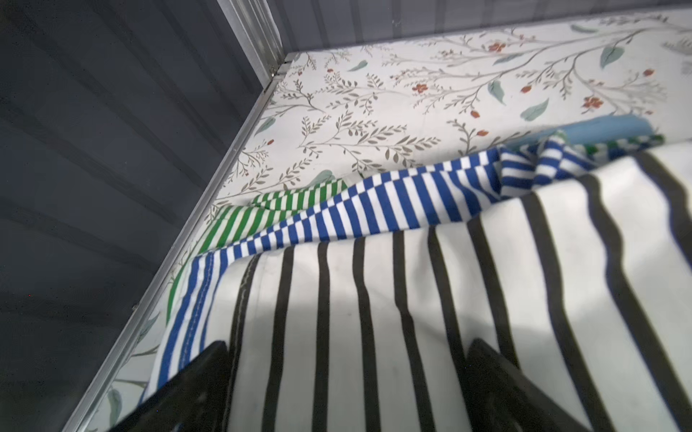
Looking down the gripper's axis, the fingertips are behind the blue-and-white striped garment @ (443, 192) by 2.2 in.
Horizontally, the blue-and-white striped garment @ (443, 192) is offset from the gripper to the right.
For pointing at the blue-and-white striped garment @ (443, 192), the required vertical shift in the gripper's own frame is up.
